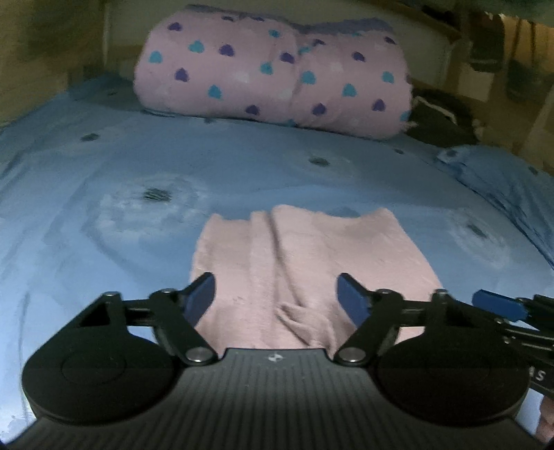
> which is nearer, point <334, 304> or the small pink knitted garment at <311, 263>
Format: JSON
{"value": "point <334, 304>"}
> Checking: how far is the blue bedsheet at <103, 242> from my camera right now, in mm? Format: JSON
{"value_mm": 272}
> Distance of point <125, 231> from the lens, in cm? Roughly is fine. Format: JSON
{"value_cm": 30}
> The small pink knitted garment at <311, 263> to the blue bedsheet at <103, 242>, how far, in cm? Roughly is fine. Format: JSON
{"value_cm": 25}
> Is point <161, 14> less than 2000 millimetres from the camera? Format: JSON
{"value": true}
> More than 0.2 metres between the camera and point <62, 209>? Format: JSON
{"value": true}
